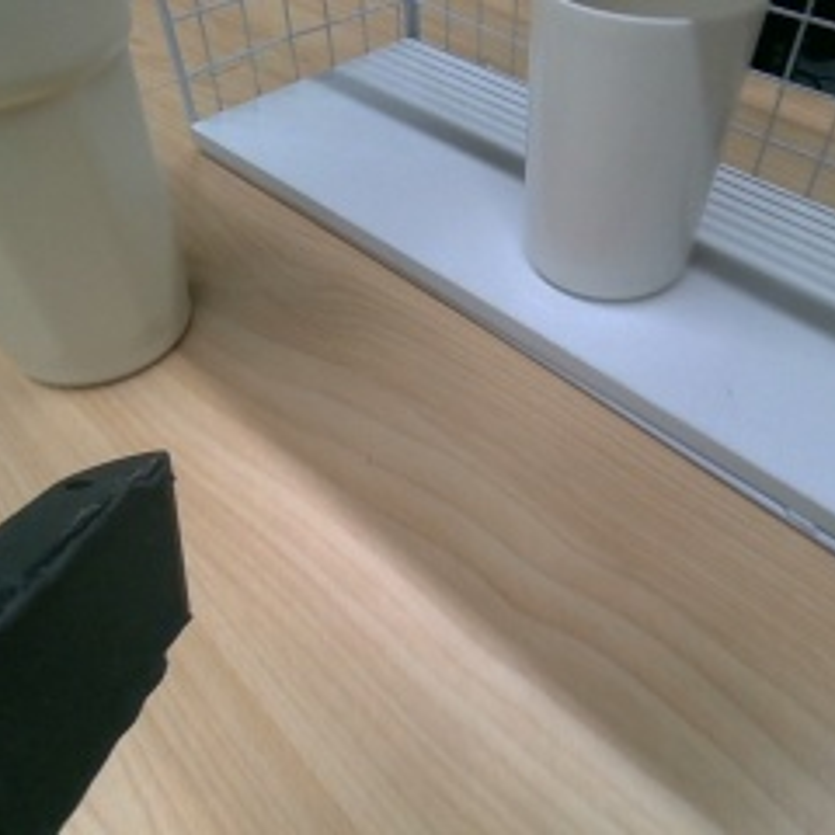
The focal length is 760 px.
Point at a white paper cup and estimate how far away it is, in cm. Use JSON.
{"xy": [638, 60], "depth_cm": 21.3}
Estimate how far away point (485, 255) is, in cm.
30.2
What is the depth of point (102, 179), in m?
0.225
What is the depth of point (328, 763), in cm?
19.0
